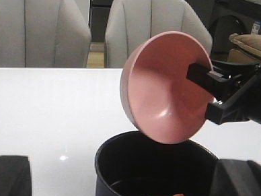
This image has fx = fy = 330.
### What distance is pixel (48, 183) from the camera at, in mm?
494 mm.

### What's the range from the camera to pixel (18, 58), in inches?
52.4 in.

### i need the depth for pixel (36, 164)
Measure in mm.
530 mm.

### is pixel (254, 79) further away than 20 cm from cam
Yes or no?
Yes.

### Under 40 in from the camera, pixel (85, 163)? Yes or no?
Yes.

